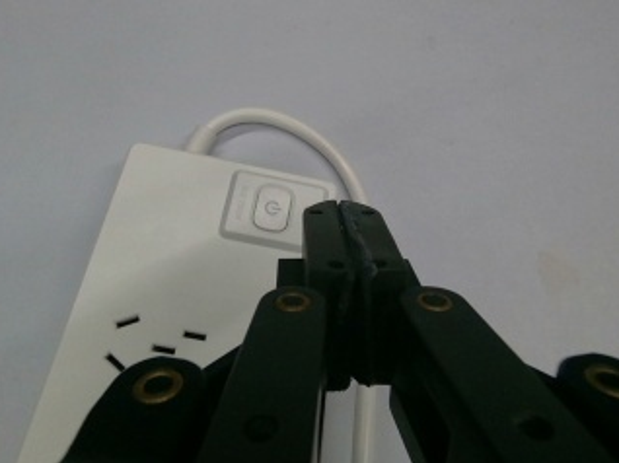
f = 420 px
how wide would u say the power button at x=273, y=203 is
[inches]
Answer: About 0.5in.
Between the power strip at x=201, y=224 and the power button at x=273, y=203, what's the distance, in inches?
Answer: About 1.1in.
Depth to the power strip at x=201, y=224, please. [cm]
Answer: About 15.9cm.
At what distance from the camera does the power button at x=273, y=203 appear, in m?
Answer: About 0.164m.
